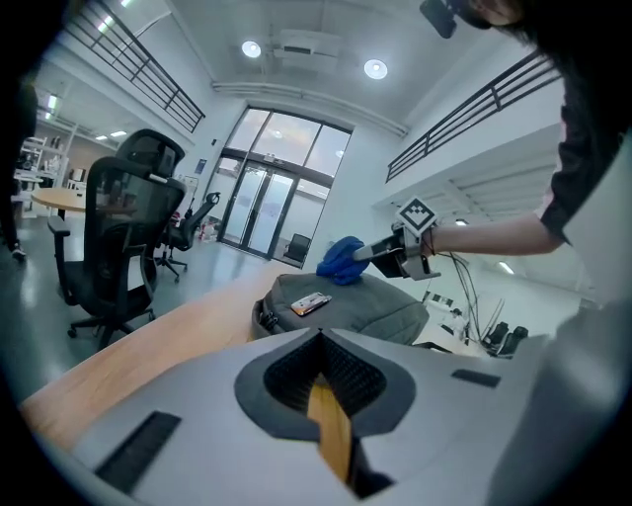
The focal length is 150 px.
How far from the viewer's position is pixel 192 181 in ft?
10.766

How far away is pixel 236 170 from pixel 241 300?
482.3 cm

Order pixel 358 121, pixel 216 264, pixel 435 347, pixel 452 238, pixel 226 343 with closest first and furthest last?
pixel 226 343
pixel 452 238
pixel 435 347
pixel 216 264
pixel 358 121

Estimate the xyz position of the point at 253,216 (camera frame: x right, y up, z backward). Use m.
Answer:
(-1.795, 1.035, -3.900)

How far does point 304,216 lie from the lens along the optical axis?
397.8 cm

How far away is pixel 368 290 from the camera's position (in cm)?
33.7

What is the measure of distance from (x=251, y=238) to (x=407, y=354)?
171.94 inches

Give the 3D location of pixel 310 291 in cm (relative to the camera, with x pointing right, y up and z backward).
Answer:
(-1.6, -8.3, -32.9)

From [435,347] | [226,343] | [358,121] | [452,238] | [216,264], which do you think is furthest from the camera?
[358,121]

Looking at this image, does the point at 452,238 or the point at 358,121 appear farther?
the point at 358,121

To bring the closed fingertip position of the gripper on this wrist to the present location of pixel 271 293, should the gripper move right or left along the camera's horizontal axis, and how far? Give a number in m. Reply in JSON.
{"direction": "left", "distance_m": 0.109}

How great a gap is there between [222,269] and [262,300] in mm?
2513

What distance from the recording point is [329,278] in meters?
0.370

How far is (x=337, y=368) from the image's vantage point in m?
0.078

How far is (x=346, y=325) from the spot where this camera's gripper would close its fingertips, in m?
0.135

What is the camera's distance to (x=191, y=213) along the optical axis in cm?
322.2

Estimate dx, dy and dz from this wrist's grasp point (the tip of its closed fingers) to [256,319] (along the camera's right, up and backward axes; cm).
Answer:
(-11.6, -6.3, -13.0)

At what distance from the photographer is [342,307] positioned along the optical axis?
272 mm

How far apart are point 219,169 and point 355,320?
17.604 feet

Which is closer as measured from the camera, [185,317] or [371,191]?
[185,317]

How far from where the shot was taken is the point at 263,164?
3772mm

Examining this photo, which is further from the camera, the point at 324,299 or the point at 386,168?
the point at 386,168

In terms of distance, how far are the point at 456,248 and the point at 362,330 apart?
0.781 feet

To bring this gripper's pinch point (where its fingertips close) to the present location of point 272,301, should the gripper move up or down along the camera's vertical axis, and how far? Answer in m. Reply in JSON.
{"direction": "down", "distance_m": 0.043}

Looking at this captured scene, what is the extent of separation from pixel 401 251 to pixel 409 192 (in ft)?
9.543

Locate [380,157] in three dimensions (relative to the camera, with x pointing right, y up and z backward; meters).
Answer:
(1.762, 2.711, -3.584)

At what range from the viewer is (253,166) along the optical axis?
3.767 m
